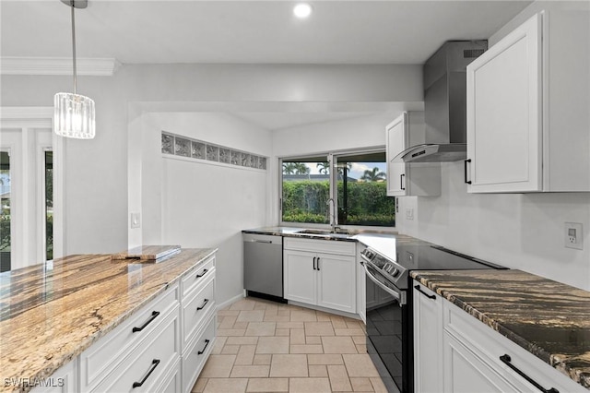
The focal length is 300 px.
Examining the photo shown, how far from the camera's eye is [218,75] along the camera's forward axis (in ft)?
8.15

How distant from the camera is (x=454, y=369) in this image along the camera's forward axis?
1.38 metres

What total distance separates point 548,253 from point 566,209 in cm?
25

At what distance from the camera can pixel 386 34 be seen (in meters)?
2.02

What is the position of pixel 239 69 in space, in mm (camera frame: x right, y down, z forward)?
(-462, -1050, 2482)

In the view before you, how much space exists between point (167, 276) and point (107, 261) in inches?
23.9

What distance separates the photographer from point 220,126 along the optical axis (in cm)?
379

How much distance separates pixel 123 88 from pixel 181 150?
92 centimetres

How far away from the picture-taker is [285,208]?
4773 millimetres

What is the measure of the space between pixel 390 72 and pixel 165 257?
2268mm

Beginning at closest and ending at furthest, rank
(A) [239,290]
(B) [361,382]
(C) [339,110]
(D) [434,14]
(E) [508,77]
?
(E) [508,77] < (D) [434,14] < (B) [361,382] < (C) [339,110] < (A) [239,290]

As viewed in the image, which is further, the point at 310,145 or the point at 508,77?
the point at 310,145

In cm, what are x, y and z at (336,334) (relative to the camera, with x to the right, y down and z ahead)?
(42, 140, 305)

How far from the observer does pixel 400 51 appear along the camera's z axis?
7.38 ft

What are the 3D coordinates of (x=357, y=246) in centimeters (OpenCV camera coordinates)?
(70, 56, 336)

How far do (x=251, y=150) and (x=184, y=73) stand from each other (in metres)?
1.89

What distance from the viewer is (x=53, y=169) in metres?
2.40

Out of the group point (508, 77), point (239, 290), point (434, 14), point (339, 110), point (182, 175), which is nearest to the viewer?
point (508, 77)

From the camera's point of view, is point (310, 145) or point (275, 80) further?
point (310, 145)

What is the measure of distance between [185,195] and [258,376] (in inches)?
76.7

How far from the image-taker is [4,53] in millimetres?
2244

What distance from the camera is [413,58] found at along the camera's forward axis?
237 cm

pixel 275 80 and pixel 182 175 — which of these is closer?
pixel 275 80
